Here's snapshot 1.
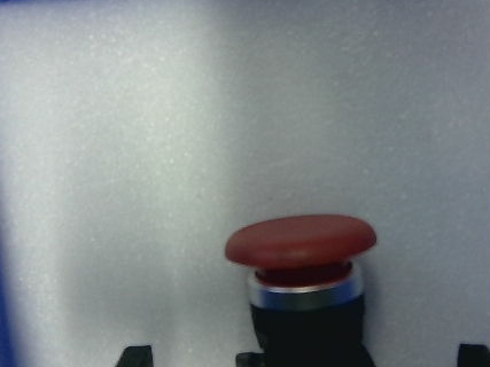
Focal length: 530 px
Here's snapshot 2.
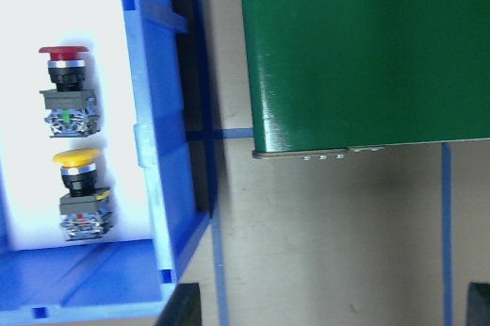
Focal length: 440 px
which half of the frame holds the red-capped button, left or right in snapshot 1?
right
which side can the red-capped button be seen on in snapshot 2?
left
